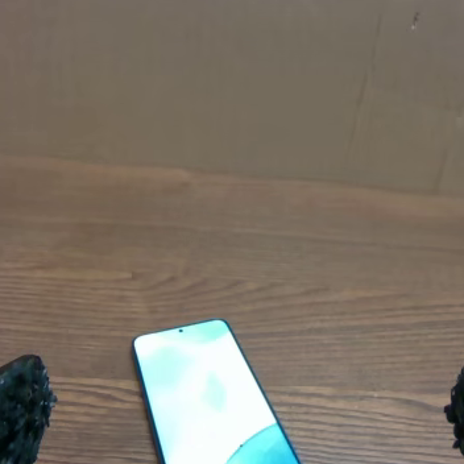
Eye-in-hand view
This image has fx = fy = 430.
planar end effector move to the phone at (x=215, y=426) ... left by 2.7 centimetres and down by 15.2 centimetres
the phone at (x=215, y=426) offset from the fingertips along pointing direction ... 11.1 centimetres
